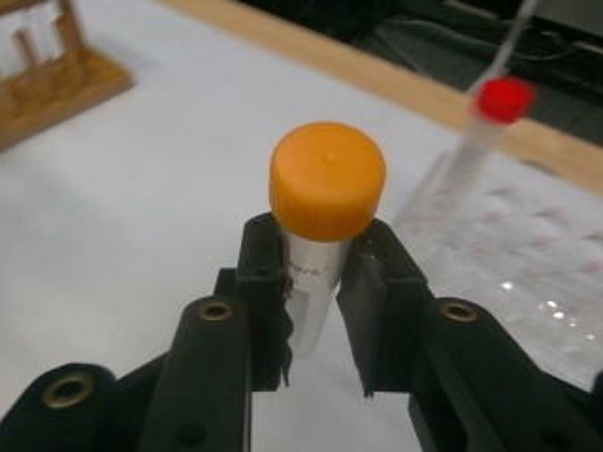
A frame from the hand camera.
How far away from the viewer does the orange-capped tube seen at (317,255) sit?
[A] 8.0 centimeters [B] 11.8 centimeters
A

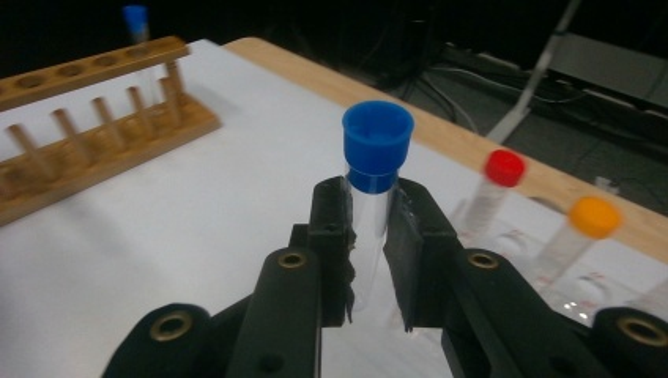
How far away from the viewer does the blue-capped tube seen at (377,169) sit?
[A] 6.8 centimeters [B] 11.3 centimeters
A

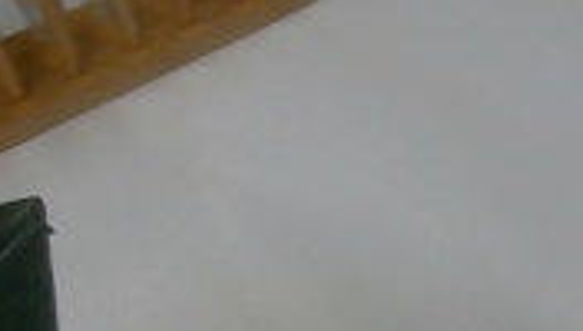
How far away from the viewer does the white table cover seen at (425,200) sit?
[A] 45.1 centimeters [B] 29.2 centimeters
B

